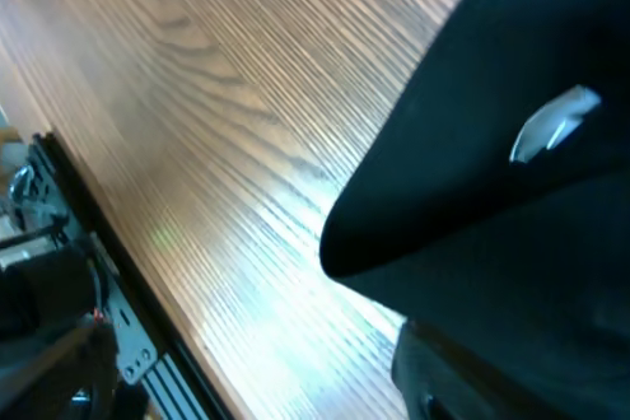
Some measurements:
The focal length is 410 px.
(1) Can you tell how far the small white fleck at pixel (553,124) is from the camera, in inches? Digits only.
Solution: 6.5
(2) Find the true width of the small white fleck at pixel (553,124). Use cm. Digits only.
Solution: 1.5
